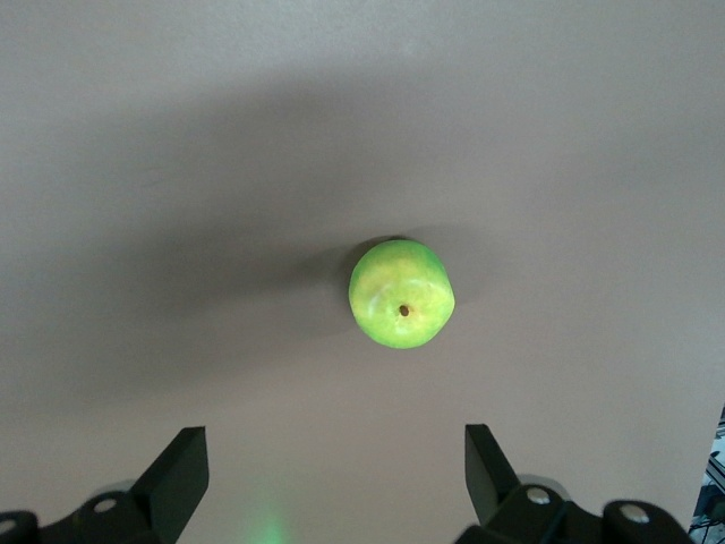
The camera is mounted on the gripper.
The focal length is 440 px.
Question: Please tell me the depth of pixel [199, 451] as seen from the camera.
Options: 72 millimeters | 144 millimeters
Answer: 144 millimeters

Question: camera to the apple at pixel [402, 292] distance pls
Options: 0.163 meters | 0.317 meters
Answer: 0.317 meters

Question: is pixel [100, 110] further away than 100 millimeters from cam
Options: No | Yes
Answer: Yes

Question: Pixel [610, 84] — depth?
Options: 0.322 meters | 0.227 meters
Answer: 0.322 meters

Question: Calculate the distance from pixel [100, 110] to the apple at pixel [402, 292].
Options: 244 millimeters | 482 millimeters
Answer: 244 millimeters

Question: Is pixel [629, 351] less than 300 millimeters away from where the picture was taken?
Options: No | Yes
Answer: No

